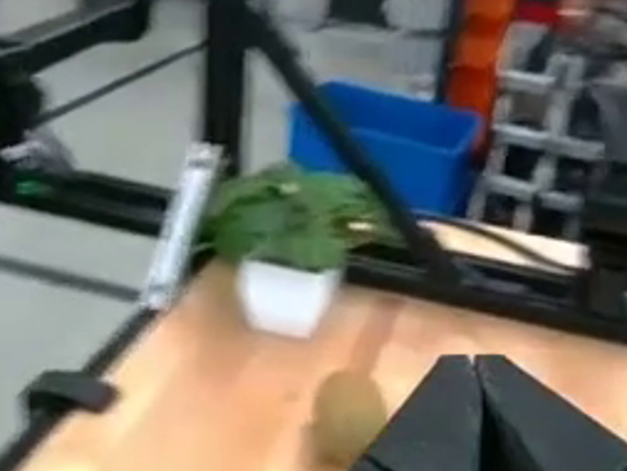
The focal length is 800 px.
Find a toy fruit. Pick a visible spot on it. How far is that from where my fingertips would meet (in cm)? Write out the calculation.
Where the fingertips would meet: pixel (468, 387), depth ≈ 10.9 cm
Toy fruit: pixel (350, 407), depth ≈ 52.3 cm
Forward = object depth - fingertip depth = 52.3 - 10.9 = 41.4 cm
Right of the fingertips ≈ -3.7 cm
Down from the fingertips ≈ 8.4 cm
Total distance = √(forward² + right² + down²) = √(41.4² + (-3.7)² + 8.4²) = 42.4 cm
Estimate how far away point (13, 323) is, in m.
1.998
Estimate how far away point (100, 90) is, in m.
3.374
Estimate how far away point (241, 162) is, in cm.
72.1
